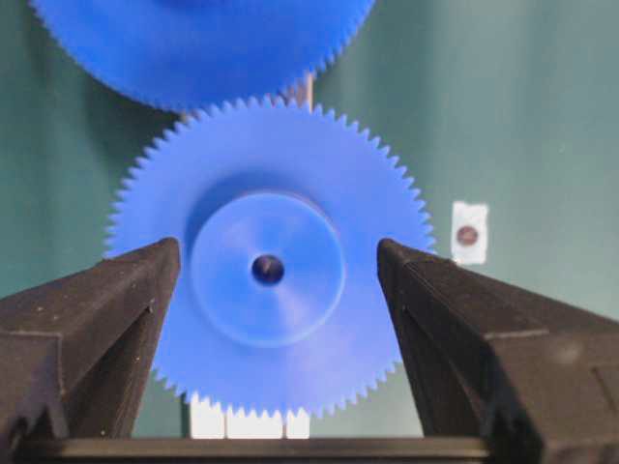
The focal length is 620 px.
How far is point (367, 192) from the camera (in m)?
0.25
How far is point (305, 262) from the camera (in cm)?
24.5
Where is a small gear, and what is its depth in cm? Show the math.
Position in the image: (269, 266)
Opposite edges: (221, 405), (308, 108)
Size in pixels = sqrt((308 - 221)^2 + (405 - 108)^2) = 309 px
Physical size: about 12.7 cm
Distance from the camera = focal length * physical size / size in pixels = 620 * 12.7 / 309 = 25.5 cm
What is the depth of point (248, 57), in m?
0.26
